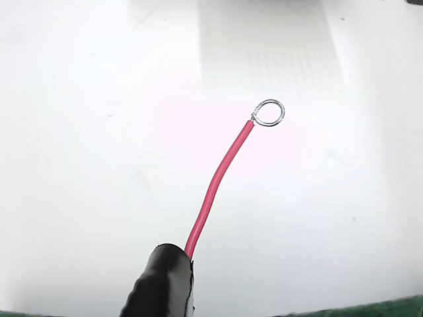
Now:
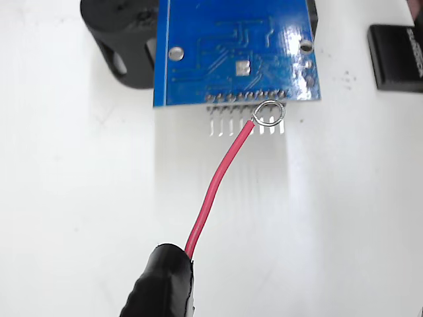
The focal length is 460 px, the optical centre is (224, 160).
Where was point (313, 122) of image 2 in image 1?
[352, 21]
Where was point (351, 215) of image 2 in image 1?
[401, 98]
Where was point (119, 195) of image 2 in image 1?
[160, 81]
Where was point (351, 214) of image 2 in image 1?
[401, 97]
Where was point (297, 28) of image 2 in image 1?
out of view
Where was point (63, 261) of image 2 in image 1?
[90, 151]
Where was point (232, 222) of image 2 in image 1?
[284, 101]
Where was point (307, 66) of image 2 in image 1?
out of view
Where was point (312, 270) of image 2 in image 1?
[372, 147]
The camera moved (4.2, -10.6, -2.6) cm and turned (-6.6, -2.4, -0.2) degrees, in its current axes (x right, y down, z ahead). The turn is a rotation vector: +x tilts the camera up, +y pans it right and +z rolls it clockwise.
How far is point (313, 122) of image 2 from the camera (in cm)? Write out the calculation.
Match in image 1: (352, 21)
Lens distortion: too large to triangulate
Estimated depth ≈ 30.8 cm
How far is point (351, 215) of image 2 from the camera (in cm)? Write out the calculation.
Match in image 1: (401, 98)
Lens distortion: too large to triangulate
Estimated depth ≈ 28.6 cm
